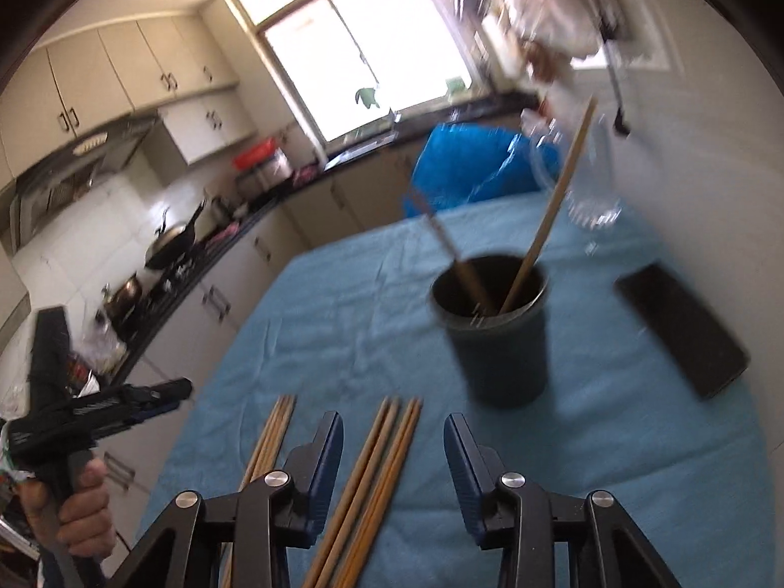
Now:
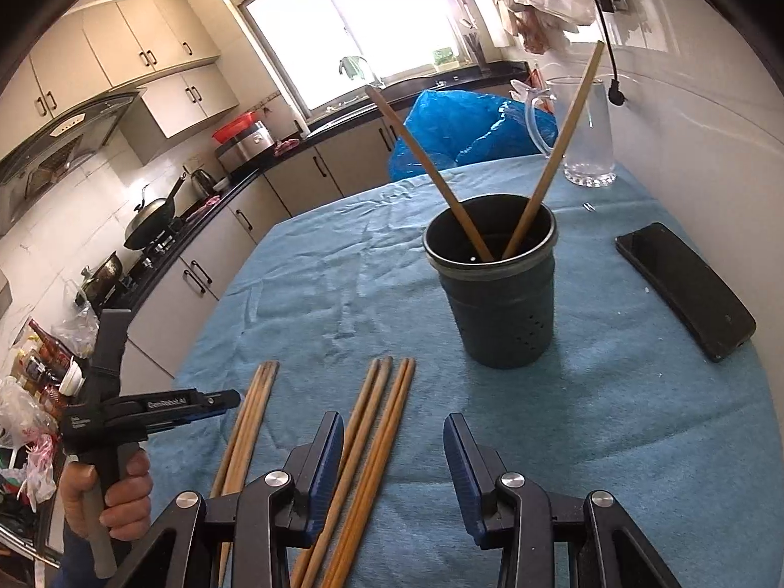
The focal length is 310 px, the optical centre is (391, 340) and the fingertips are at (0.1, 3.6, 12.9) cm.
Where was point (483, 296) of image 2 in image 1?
[484, 342]
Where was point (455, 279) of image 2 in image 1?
[459, 330]
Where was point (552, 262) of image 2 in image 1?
[547, 313]
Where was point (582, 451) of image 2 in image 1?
[569, 486]
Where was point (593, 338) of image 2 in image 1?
[587, 380]
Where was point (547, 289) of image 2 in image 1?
[542, 337]
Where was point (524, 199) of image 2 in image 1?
[519, 259]
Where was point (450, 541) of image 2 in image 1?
[447, 562]
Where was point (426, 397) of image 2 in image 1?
[430, 434]
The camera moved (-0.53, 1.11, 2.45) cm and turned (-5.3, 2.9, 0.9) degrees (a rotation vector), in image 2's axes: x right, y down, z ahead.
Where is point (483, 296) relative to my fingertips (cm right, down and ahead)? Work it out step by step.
Match in image 1: (484, 342)
Lens distortion: too large to triangulate
Estimated depth ≈ 16.3 cm
Right of the camera ≈ 5.0 cm
Down from the camera ≈ -2.4 cm
From the fingertips = (right, down, depth) - fingertips = (5.0, -2.4, 16.3) - (0.1, 3.6, 12.9) = (4.9, -6.0, 3.4) cm
Between the fingers? no
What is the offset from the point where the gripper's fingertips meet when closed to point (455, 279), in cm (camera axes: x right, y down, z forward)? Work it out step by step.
Match in image 1: (459, 330)
Lens distortion: too large to triangulate
Estimated depth ≈ 16.4 cm
Right of the camera = (x - centre x) × depth / focal length = (455 - 391) × 16.4 / 310 = 3.4 cm
Down from the camera = (y - centre y) × depth / focal length = (279 - 340) × 16.4 / 310 = -3.2 cm
From the fingertips = (right, down, depth) - fingertips = (3.4, -3.2, 16.4) - (0.1, 3.6, 12.9) = (3.3, -6.8, 3.5) cm
Between the fingers? no
